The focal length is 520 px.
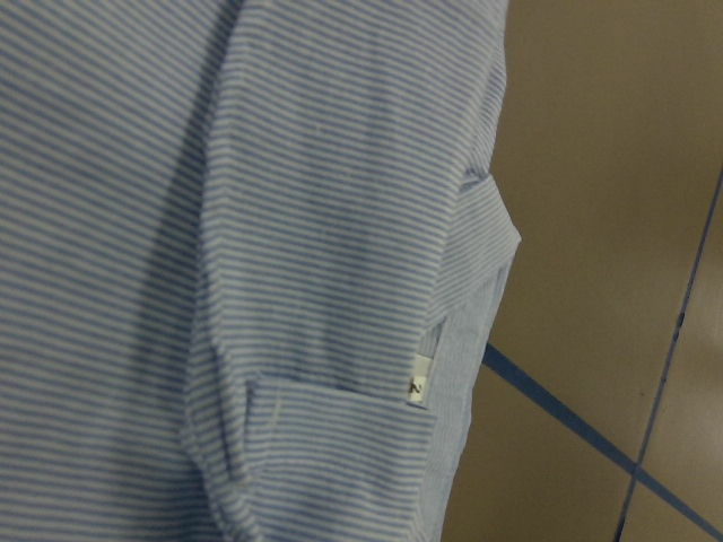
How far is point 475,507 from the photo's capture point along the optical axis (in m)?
0.253

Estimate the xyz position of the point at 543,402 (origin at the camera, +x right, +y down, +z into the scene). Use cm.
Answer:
(10.0, 7.4, 28.8)

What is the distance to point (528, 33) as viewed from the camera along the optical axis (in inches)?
9.68

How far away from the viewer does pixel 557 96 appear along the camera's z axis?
10.55 inches

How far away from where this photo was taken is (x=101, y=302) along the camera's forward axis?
120 millimetres

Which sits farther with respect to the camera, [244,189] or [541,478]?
[541,478]

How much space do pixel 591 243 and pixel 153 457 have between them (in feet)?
0.869

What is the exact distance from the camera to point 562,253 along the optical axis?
11.26 inches

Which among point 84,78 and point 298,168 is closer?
point 84,78

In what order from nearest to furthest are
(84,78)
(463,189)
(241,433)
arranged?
(84,78) → (241,433) → (463,189)

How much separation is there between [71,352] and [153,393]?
0.072 feet

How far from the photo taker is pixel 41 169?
0.360 feet

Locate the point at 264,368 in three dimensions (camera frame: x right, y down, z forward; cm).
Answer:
(-2.7, 2.7, 14.4)

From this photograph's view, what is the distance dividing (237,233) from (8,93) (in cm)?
5.6

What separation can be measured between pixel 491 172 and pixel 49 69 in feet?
0.585

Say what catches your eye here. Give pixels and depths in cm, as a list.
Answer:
- label (417, 391): 21.1 cm

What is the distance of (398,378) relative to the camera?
16.7 centimetres

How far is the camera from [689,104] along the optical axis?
0.397 metres
